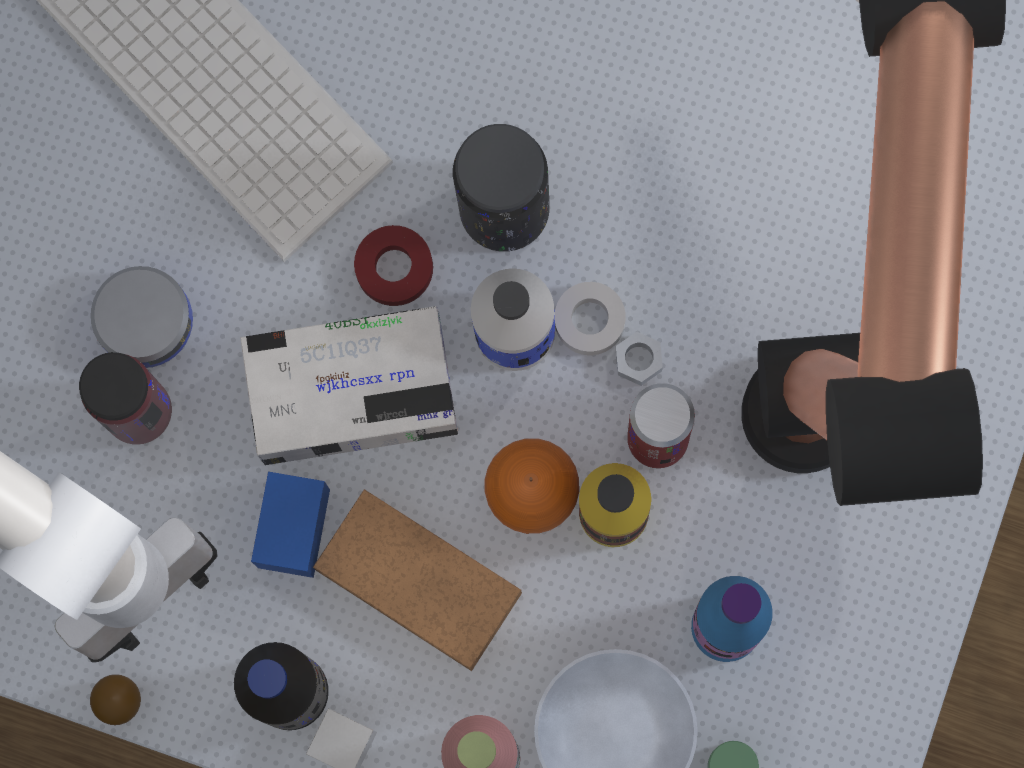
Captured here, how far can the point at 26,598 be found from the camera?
2.376 meters

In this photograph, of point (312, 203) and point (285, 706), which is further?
point (312, 203)

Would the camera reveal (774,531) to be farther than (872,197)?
Yes

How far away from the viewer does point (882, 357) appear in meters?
1.715

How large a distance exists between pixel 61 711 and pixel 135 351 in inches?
12.36

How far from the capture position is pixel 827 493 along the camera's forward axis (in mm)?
2374

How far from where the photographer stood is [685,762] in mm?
2315

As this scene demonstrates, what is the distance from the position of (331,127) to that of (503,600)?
44.4 centimetres

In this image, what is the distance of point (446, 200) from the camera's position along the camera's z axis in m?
2.426

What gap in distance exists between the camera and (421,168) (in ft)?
7.976

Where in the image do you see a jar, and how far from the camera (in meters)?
[502,187], 2.269 meters

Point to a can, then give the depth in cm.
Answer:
[660, 425], 225.2 cm

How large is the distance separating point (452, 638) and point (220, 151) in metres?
0.475

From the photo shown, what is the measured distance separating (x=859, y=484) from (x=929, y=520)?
2.277ft

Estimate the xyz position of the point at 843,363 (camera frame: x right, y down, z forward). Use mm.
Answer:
(241, -15, 2010)

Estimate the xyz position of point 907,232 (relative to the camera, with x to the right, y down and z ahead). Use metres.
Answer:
(0.249, -0.096, 1.742)

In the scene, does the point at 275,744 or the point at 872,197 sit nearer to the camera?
the point at 872,197

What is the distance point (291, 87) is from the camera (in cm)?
242.9

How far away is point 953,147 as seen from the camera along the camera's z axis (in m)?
1.771
